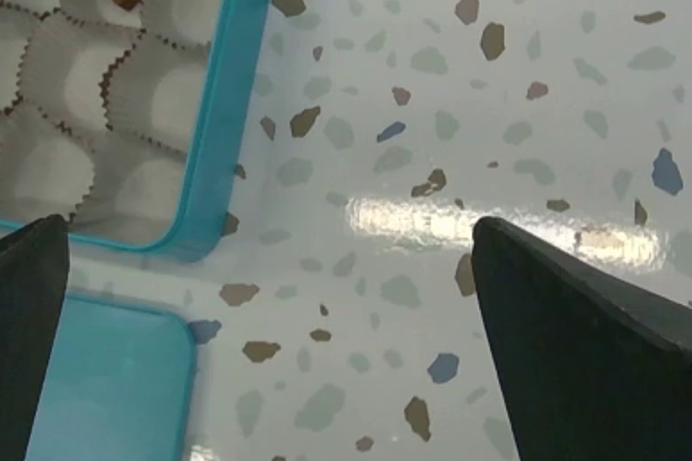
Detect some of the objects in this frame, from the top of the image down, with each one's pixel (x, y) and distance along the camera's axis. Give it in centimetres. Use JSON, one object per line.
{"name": "white paper cup liner", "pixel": [65, 65], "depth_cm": 40.2}
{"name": "white paper cup liner", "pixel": [154, 93], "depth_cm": 39.0}
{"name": "white paper cup liner", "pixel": [135, 193], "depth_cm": 38.1}

